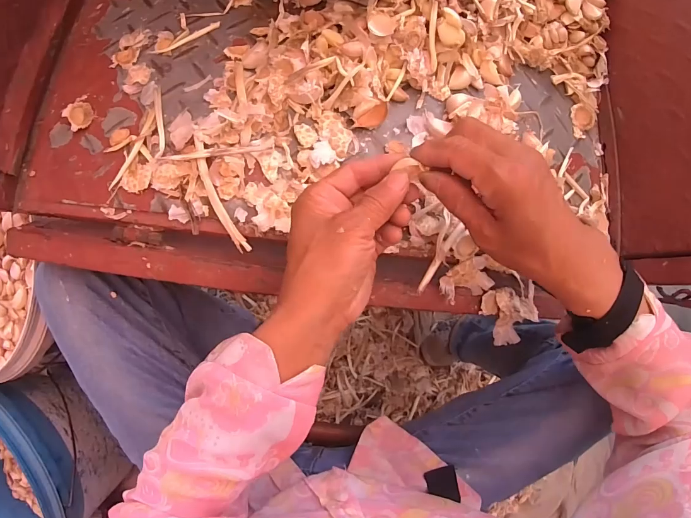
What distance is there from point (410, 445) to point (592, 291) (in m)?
0.256

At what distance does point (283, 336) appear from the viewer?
0.217 metres

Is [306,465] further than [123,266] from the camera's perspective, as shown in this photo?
Yes

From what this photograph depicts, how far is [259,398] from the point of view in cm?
21.3

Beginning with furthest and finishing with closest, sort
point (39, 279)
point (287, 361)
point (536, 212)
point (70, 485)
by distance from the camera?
1. point (70, 485)
2. point (39, 279)
3. point (287, 361)
4. point (536, 212)

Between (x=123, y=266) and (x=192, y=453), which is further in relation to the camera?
(x=123, y=266)

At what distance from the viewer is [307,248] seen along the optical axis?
22.4 cm

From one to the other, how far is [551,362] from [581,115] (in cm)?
27.4

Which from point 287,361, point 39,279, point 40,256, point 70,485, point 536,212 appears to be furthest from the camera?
point 70,485

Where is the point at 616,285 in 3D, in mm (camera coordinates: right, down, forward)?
(177, 18, 207)

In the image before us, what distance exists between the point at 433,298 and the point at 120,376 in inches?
11.71

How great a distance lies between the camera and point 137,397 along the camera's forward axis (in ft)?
1.033

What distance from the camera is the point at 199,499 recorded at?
207 millimetres

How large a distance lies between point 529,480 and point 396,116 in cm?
38.9

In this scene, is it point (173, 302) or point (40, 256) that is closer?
point (40, 256)

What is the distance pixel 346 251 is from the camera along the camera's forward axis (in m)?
0.218

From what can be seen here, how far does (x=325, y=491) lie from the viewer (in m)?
0.274

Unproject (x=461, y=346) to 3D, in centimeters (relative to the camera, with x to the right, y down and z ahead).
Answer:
(19.2, 14.3, 60.8)

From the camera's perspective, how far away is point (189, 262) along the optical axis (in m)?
0.286

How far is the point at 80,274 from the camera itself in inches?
11.72

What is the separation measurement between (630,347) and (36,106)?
51.0cm

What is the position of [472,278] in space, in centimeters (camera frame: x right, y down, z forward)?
(11.5, 1.8, 33.6)

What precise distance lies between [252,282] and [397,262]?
14.1cm
